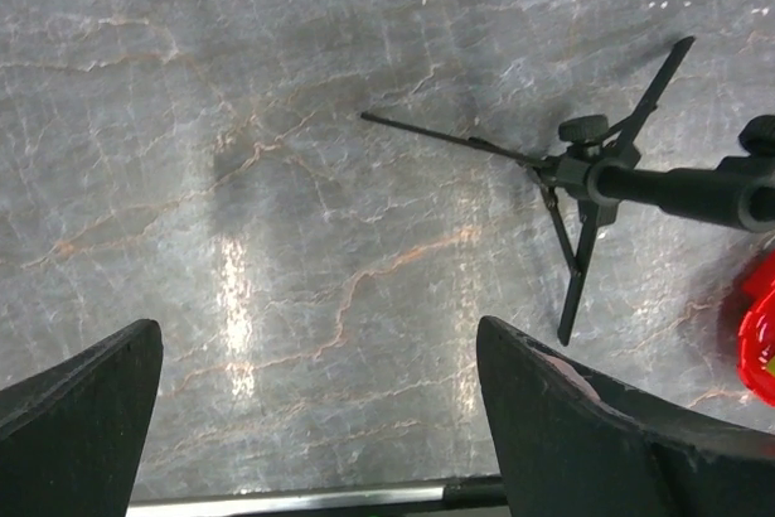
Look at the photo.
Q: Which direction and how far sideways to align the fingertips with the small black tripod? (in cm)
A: Right 13.3 centimeters
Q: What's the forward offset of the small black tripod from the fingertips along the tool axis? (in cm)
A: Around 4.2 centimeters
